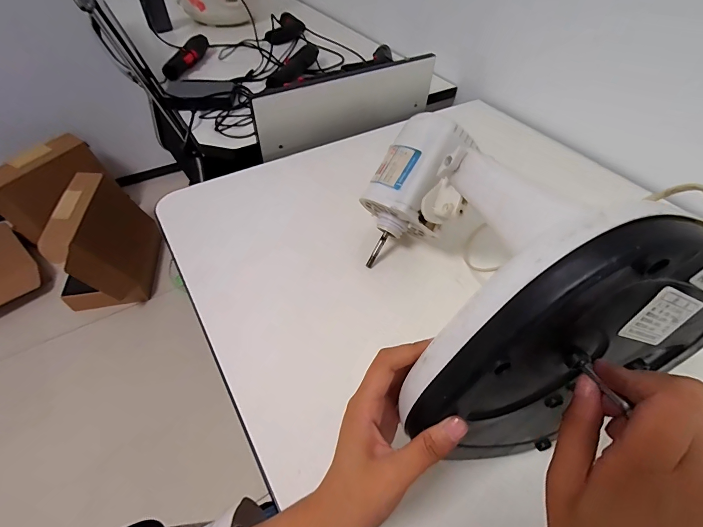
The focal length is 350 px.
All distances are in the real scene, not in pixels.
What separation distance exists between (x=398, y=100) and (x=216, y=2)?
662 millimetres

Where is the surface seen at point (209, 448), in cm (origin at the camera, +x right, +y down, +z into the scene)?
(-57.2, 74.4, 140.7)

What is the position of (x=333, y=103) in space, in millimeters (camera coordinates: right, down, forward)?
(-34, -312, 682)

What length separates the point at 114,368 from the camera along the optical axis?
1280 mm

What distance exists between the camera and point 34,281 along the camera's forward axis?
118.0cm

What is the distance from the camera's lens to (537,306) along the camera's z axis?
171mm

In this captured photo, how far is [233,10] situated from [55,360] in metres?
1.256

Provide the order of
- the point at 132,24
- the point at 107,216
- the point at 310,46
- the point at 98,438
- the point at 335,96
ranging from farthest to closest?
1. the point at 98,438
2. the point at 107,216
3. the point at 132,24
4. the point at 310,46
5. the point at 335,96

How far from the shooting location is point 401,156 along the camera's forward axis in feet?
1.354

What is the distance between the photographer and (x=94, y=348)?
1.230 m

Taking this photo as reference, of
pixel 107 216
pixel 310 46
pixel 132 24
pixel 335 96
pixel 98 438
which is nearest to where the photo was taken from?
pixel 335 96

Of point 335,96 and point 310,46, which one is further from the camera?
point 310,46

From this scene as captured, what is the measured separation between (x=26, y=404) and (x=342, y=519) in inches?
57.04

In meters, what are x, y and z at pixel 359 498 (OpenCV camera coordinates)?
(0.005, 0.142, 0.211)

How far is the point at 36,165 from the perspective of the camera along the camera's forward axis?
3.980 feet

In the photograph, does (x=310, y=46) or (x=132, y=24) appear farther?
(x=132, y=24)

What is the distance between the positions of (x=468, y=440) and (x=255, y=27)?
1.088 meters

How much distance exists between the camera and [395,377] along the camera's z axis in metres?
0.249

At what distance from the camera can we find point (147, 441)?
133.6 centimetres

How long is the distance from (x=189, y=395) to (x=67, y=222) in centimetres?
79.2

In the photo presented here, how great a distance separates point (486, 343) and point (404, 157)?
0.915 feet

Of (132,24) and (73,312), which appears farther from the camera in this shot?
(73,312)

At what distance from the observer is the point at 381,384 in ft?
0.767
